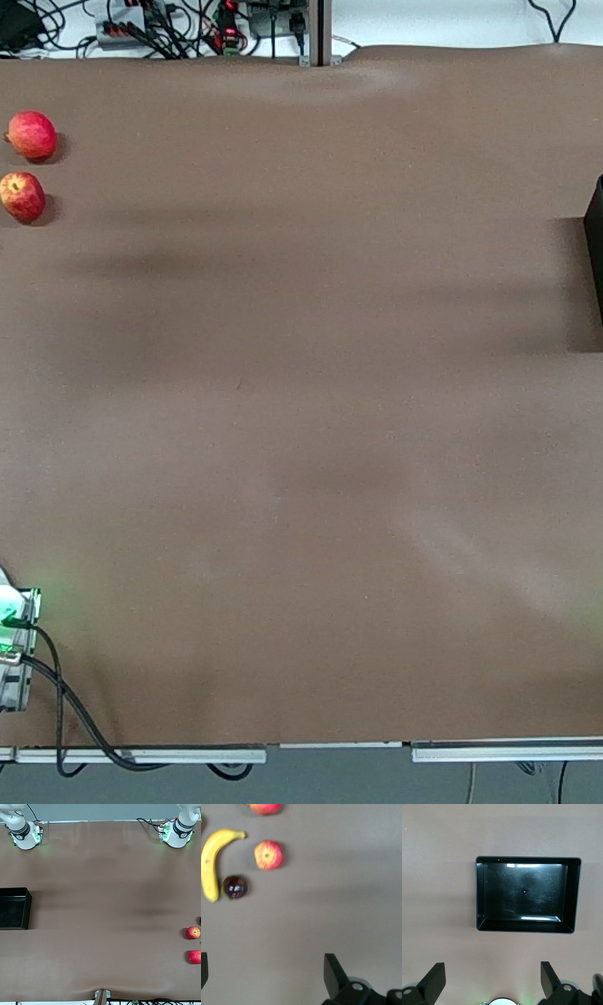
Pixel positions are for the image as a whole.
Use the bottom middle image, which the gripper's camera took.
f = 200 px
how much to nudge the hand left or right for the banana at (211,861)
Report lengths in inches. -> 5.9 inches left or so.
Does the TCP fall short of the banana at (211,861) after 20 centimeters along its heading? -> yep
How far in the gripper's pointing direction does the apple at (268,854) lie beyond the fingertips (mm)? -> 285 millimeters or so.
